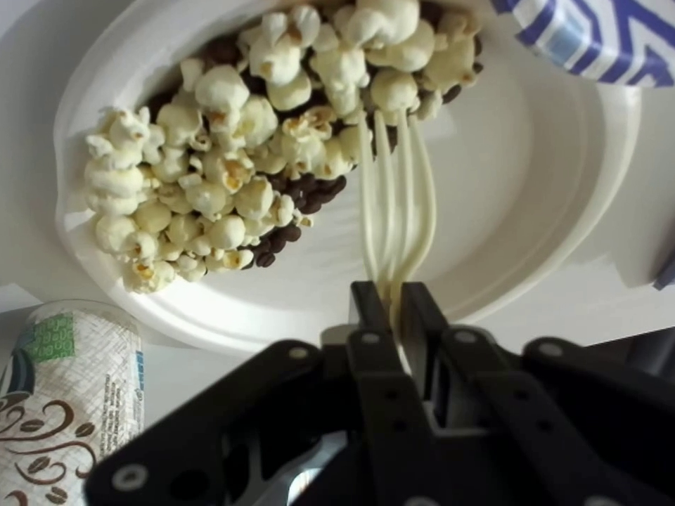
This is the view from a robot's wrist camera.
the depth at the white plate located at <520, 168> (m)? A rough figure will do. It's about 0.22 m away.
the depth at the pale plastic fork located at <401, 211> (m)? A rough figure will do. It's about 0.17 m away.
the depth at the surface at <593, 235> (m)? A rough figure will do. It's about 0.27 m away.
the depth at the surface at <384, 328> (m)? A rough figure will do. It's about 0.14 m away.
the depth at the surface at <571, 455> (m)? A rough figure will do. It's about 0.08 m away.
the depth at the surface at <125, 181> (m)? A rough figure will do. It's about 0.16 m away.
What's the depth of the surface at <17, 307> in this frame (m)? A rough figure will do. Roughly 0.25 m from the viewpoint.
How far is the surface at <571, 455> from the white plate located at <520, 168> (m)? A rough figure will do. Straight line: 0.16 m.
